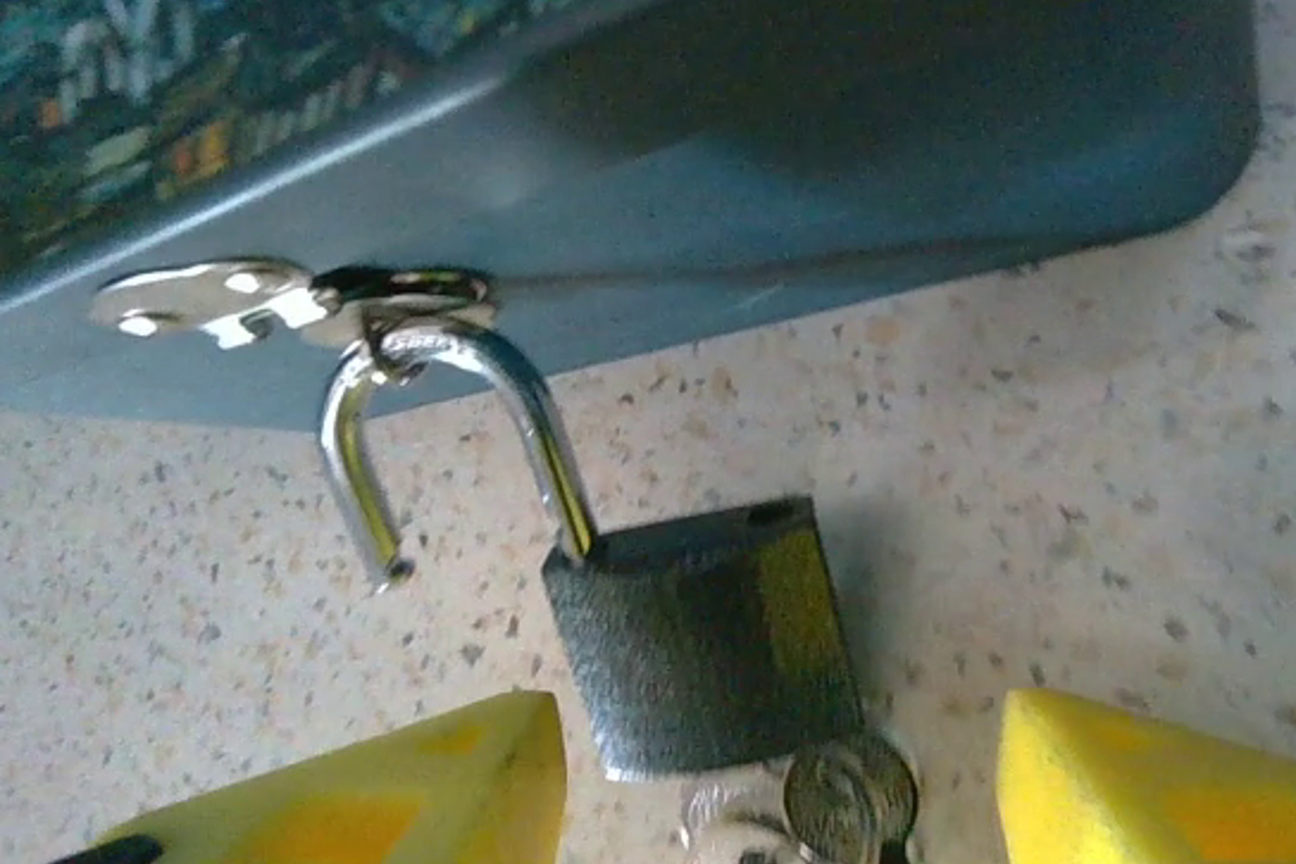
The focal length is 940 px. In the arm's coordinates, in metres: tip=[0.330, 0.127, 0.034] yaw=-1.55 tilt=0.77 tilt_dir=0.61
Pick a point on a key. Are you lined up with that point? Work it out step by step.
Key: pixel (844, 796)
Spot straight below the gripper: (835, 716)
Gap right in the picture ≈ -0.002 m
Gap up in the picture ≈ -0.011 m
Picture right, in the arm's axes = (cos(yaw), sin(yaw)) = (cos(-1.55), sin(-1.55)) = (0.021, -1.000)
Picture up, in the arm's axes = (-sin(yaw), cos(yaw)) = (1.000, 0.021)
Move = gap right · picture right + gap up · picture up = -0.002 · (0.021, -1.000) + (-0.011) · (1.000, 0.021) = (-0.011, 0.002) m
Target = tip + move = (0.330, 0.127) + (-0.011, 0.002) = (0.319, 0.129) m
Length of the move = √((-0.011)² + 0.002²) = 0.011 m
Lined up (within 0.02 m)? 0.011 < 0.02, so yes
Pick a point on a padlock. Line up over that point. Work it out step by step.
Padlock: pixel (703, 634)
Spot straight below the gripper: (835, 716)
Gap right in the picture ≈ -0.010 m
Gap up in the picture ≈ 0.009 m
Picture right, in the arm's axes = (cos(yaw), sin(yaw)) = (cos(-1.55), sin(-1.55)) = (0.021, -1.000)
Picture up, in the arm's axes = (-sin(yaw), cos(yaw)) = (1.000, 0.021)
Move = gap right · picture right + gap up · picture up = -0.010 · (0.021, -1.000) + 0.009 · (1.000, 0.021) = (0.009, 0.010) m
Target = tip + move = (0.330, 0.127) + (0.009, 0.010) = (0.339, 0.137) m
Length of the move = √(0.009² + 0.010²) = 0.013 m
Lined up already (within 0.02 m)? 0.013 < 0.02, so yes
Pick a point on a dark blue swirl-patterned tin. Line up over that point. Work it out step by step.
Dark blue swirl-patterned tin: pixel (718, 122)
Spot straight below the gripper: (835, 716)
Gap right in the picture ≈ 0.015 m, after correcting for the viewing angle (in raw pixels, the point is left of the landing spot)
Gap up in the picture ≈ 0.048 m
Picture right, in the arm's axes = (cos(yaw), sin(yaw)) = (cos(-1.55), sin(-1.55)) = (0.021, -1.000)
Picture up, in the arm's axes = (-sin(yaw), cos(yaw)) = (1.000, 0.021)
Move = gap right · picture right + gap up · picture up = 0.015 · (0.021, -1.000) + 0.048 · (1.000, 0.021) = (0.048, -0.014) m
Target = tip + move = (0.330, 0.127) + (0.048, -0.014) = (0.378, 0.113) m
Length of the move = √(0.048² + (-0.014)²) = 0.050 m
Lined up already (within 0.02 m)? 0.050 ≥ 0.02, so no
